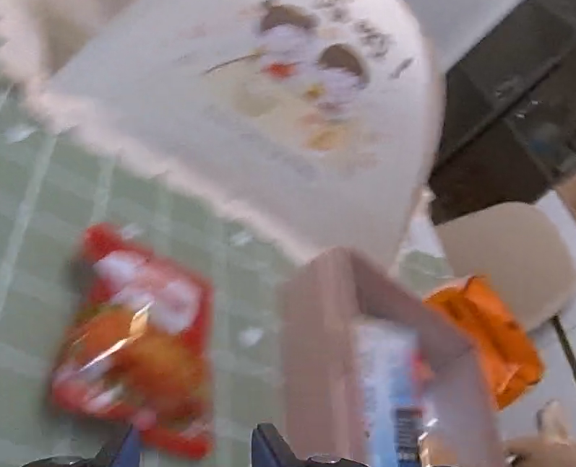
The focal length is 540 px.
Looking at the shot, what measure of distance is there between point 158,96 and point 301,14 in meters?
0.151

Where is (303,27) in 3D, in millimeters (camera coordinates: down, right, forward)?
(-186, 19, 466)

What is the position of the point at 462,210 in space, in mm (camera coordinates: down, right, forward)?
(-90, 596, 1782)

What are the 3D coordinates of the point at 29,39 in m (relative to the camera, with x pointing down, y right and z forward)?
(-0.178, -0.217, 0.415)

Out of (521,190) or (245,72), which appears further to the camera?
(521,190)

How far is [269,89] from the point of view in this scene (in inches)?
18.24

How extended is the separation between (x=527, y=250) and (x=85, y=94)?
4.129 ft

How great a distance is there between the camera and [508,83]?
1847 millimetres

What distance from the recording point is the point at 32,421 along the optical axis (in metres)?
0.222

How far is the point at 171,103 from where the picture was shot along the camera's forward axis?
1.415 ft

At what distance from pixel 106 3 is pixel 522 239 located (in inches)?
47.34

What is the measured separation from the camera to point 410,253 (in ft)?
2.274

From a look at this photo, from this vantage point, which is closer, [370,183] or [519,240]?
[370,183]

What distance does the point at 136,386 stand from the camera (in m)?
0.263

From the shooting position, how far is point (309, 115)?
0.485m

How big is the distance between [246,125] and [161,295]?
20.1 cm

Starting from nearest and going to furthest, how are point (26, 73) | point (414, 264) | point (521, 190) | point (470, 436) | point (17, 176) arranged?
point (17, 176) < point (26, 73) < point (470, 436) < point (414, 264) < point (521, 190)

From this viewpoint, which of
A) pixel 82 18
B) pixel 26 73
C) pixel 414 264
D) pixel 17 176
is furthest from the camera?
pixel 414 264

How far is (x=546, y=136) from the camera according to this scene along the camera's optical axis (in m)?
1.652

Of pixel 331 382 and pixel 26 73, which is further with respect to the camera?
pixel 26 73

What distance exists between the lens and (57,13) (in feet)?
1.597

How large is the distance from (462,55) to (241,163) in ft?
6.315

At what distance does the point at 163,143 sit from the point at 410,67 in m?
0.267
